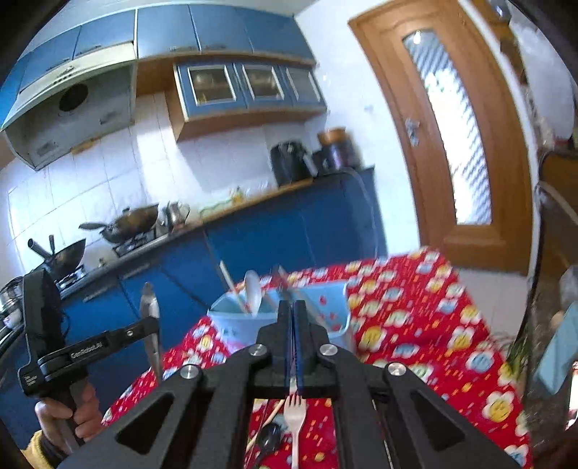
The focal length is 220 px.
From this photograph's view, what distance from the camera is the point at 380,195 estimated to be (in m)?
1.511

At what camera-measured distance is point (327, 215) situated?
120.9 centimetres

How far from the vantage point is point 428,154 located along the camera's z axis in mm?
1096

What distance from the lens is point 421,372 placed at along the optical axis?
0.197m

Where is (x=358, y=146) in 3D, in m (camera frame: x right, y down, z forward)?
(0.509, -0.772, 1.460)

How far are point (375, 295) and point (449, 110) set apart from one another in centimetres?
128.5

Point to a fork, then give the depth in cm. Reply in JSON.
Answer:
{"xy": [295, 415], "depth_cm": 20.0}

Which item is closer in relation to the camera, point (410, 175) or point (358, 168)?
point (410, 175)

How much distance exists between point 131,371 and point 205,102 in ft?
4.319

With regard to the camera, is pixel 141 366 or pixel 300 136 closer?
pixel 141 366

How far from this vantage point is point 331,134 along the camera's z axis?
1.355m

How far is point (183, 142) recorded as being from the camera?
1155mm

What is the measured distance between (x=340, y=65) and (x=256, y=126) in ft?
2.677

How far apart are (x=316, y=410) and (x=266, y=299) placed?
0.169 metres

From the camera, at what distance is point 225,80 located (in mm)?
968

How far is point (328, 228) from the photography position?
1221 millimetres

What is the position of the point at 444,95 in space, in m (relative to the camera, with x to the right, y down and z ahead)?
(0.913, -0.917, 0.821)

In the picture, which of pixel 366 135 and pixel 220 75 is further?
pixel 366 135
